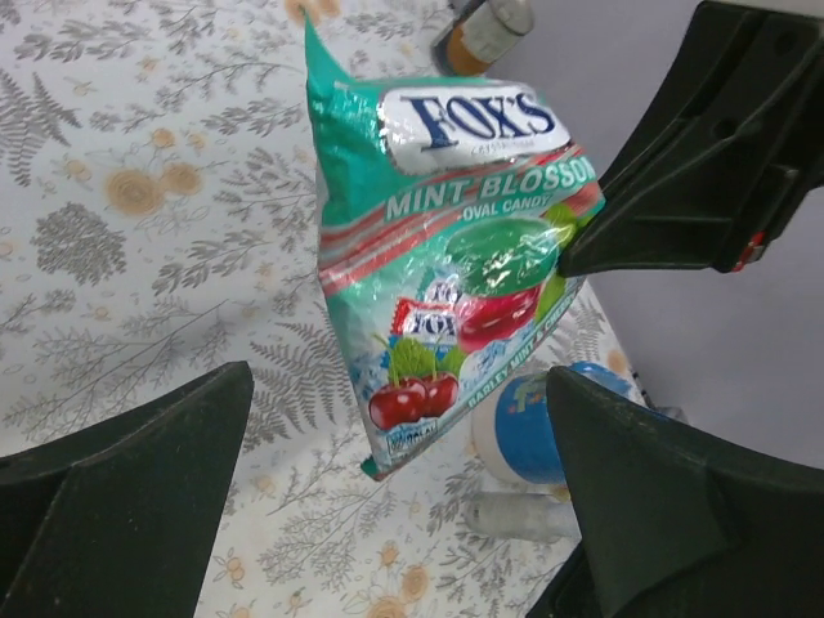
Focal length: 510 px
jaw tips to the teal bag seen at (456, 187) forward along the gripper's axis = 64 mm
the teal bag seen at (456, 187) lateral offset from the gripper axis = 20 mm to the right
